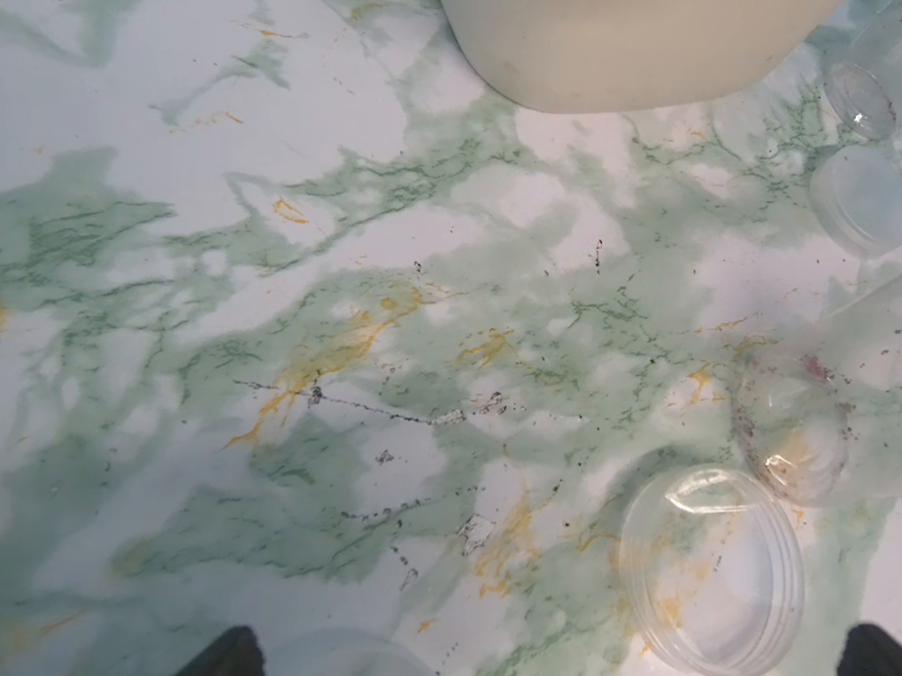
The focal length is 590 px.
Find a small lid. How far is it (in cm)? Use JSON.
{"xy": [858, 192], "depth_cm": 30.6}
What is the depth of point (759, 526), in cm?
23.2
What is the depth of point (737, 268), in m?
0.276
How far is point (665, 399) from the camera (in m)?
0.237
